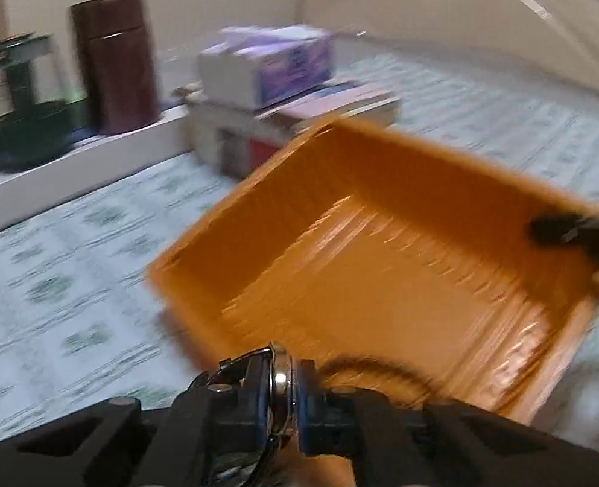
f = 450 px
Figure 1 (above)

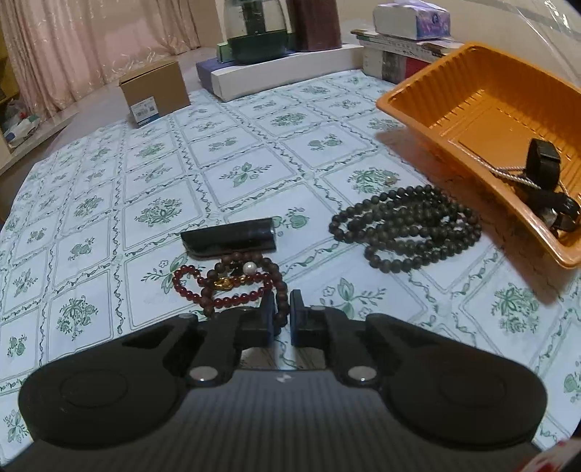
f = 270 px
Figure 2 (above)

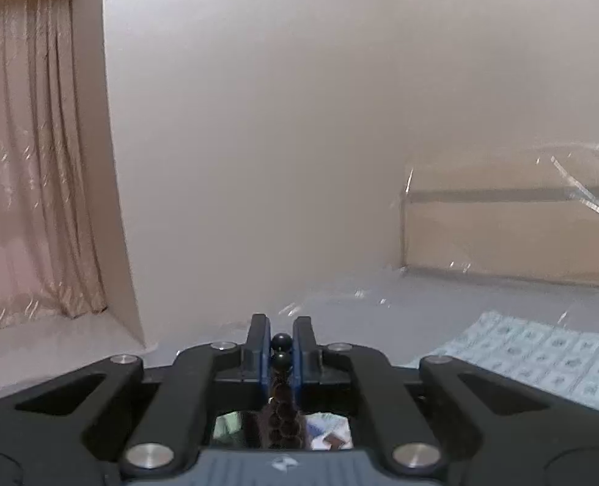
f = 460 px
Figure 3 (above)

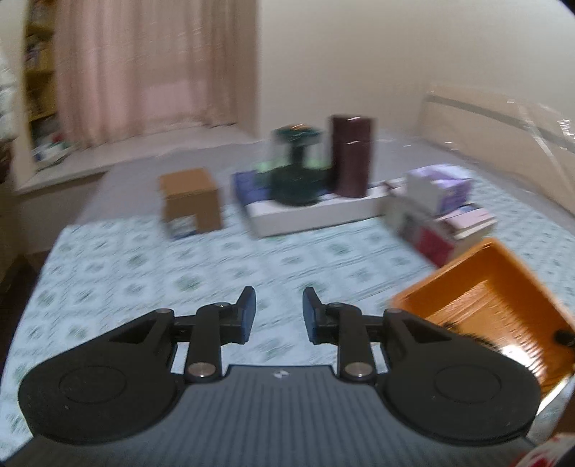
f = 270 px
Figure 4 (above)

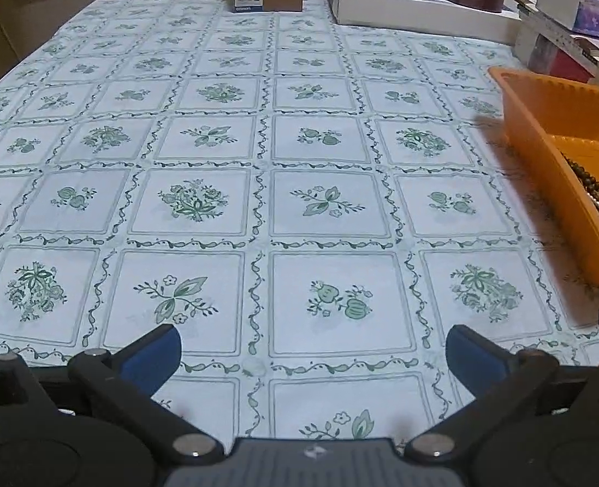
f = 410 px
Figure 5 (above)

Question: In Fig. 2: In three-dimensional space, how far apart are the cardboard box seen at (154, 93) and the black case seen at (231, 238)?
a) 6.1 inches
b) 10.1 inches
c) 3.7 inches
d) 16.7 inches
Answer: d) 16.7 inches

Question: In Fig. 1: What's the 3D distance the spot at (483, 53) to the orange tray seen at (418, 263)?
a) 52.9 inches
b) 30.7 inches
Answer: a) 52.9 inches

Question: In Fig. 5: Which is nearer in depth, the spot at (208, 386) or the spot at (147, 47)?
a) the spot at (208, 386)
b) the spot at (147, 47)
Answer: a) the spot at (208, 386)

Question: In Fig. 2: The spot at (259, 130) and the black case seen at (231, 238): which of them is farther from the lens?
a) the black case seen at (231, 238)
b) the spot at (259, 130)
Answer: b) the spot at (259, 130)

